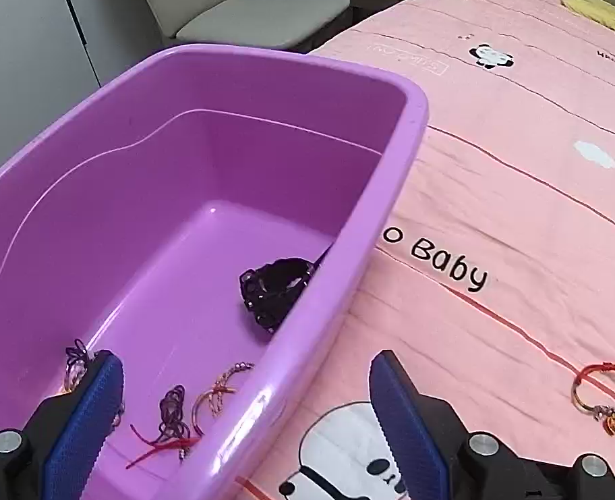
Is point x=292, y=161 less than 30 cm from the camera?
no
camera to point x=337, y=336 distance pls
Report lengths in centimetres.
approximately 35.2 cm
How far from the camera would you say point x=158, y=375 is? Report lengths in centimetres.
approximately 32.9 cm
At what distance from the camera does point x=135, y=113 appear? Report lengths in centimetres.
approximately 33.0 cm
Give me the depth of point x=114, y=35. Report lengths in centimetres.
approximately 103.7 cm
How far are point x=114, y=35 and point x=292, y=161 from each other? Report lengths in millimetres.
approximately 1035 mm
